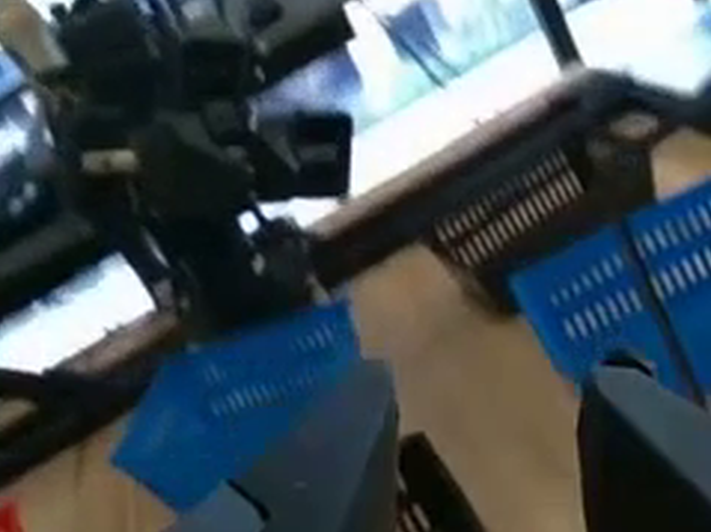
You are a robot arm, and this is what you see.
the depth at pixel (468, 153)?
About 34.6 inches
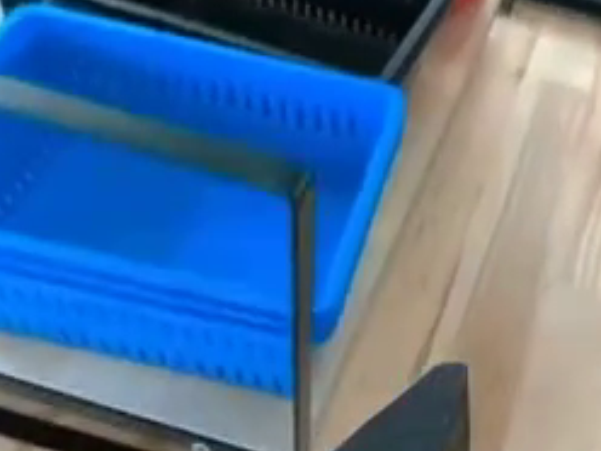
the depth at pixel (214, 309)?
About 10.3 inches
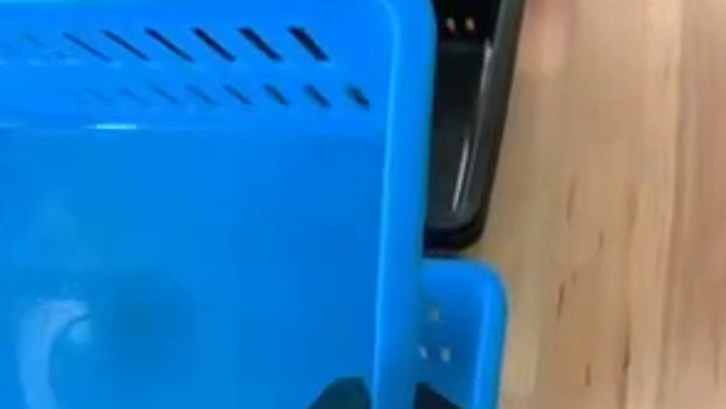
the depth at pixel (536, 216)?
About 12.9 inches
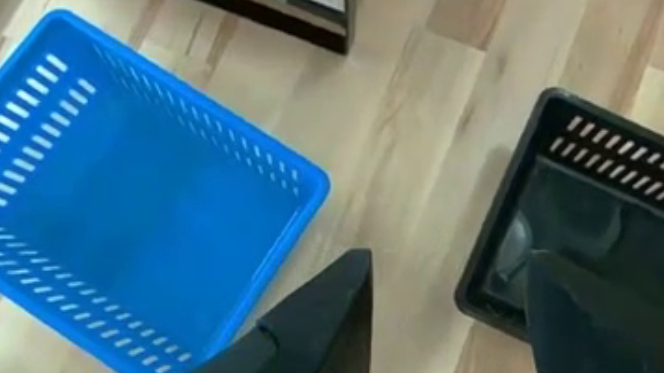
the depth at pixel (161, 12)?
About 13.9 inches
